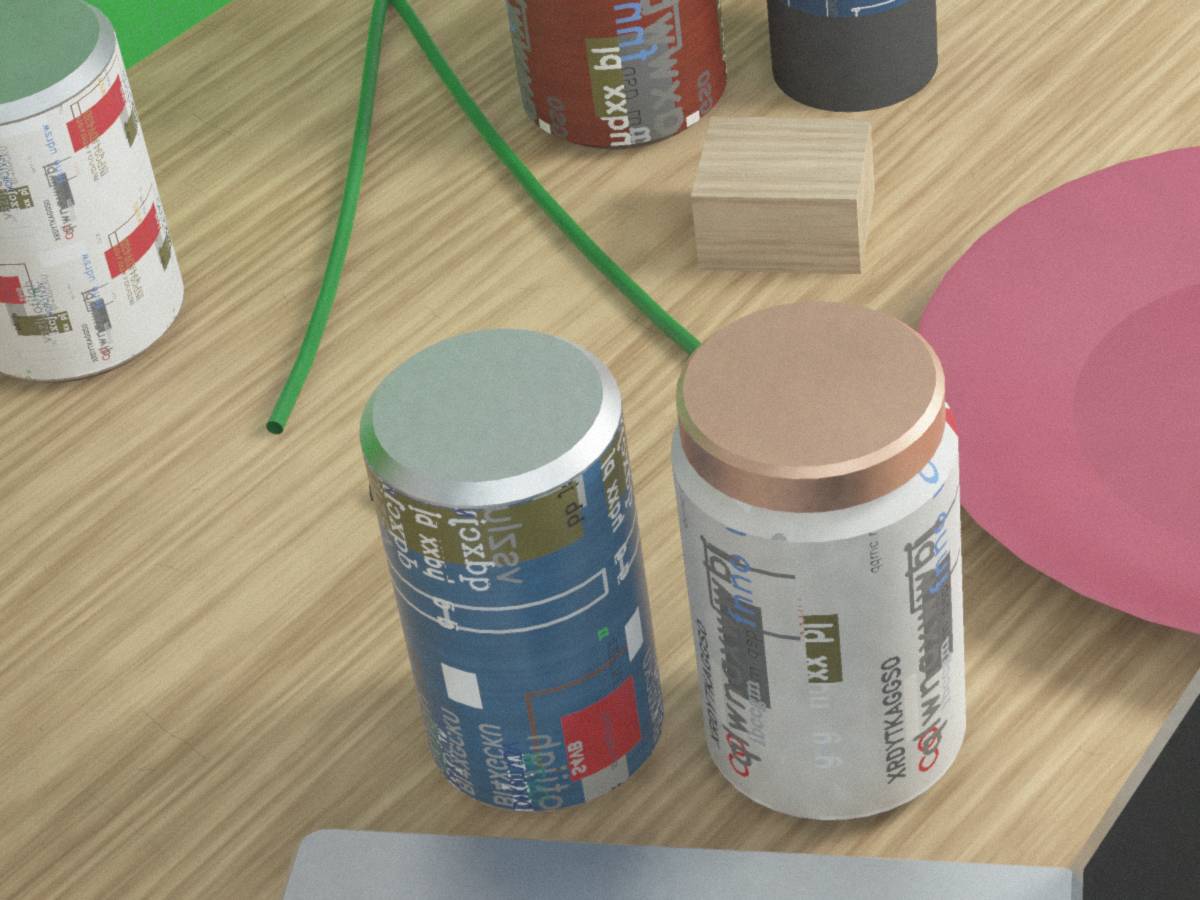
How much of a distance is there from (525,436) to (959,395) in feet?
0.653

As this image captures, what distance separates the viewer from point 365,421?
0.674m

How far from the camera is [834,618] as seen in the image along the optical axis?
2.160 ft

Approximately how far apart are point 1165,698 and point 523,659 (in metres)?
0.182

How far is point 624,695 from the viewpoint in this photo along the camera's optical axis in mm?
710

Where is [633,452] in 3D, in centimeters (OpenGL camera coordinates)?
(1.0, -0.1, -83.4)

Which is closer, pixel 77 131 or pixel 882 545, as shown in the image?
pixel 882 545

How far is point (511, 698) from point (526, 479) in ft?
0.238

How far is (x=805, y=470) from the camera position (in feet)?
2.071

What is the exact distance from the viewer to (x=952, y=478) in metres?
0.657

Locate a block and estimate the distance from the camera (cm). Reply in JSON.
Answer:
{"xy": [784, 195], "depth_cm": 87.2}

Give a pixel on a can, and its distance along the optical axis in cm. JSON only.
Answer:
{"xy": [517, 566], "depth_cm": 66.3}

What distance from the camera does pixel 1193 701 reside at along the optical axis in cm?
62.5

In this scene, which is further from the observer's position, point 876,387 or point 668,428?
point 668,428

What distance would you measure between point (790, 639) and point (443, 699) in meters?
0.099

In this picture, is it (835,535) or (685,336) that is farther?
(685,336)

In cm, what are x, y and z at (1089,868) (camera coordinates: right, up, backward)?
(12.1, -10.3, -66.4)

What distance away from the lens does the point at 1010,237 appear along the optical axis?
2.826ft

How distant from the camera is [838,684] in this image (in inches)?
26.54
